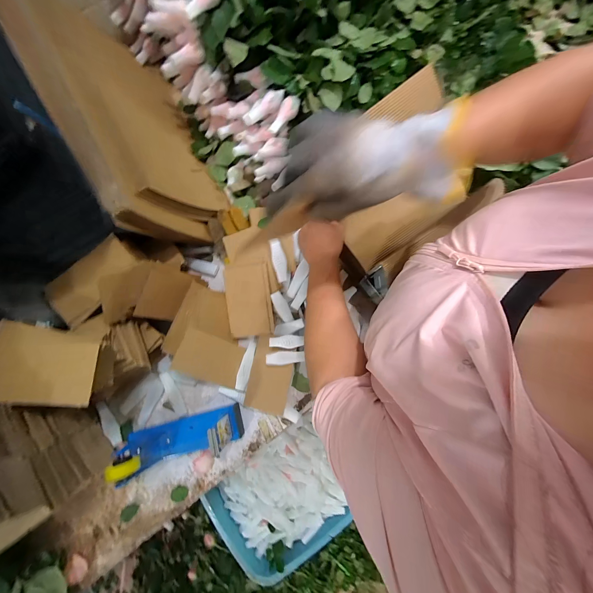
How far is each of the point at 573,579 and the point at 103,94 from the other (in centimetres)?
76.5

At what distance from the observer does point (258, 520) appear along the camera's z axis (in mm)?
991

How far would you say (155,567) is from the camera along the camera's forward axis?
1.28 meters

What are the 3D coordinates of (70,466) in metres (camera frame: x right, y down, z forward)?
(-0.362, 0.273, 0.398)

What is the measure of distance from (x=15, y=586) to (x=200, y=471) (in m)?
0.32

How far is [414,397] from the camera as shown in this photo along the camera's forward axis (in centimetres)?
17.6

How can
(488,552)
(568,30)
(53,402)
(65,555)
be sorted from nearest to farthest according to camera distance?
(488,552), (53,402), (65,555), (568,30)

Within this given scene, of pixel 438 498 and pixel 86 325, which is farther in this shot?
pixel 86 325

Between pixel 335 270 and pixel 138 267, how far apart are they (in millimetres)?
320

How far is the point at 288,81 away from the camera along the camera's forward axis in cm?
49.6

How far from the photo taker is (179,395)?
514 mm

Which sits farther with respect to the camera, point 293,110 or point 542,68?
point 293,110

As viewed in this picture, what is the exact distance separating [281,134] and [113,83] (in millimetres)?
351

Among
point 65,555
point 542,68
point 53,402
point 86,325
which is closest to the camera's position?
point 542,68

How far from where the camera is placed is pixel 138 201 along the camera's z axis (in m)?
0.38

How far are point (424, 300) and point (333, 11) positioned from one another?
64.2cm

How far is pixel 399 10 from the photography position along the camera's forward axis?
49.7 cm

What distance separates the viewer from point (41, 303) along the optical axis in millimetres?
411

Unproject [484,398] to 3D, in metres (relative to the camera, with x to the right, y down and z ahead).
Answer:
(0.109, 0.059, 0.145)

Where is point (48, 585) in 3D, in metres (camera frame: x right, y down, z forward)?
(-0.437, 0.511, 0.440)

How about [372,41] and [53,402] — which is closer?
[53,402]

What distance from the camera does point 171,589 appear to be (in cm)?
121.8

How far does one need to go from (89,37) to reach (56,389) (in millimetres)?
739
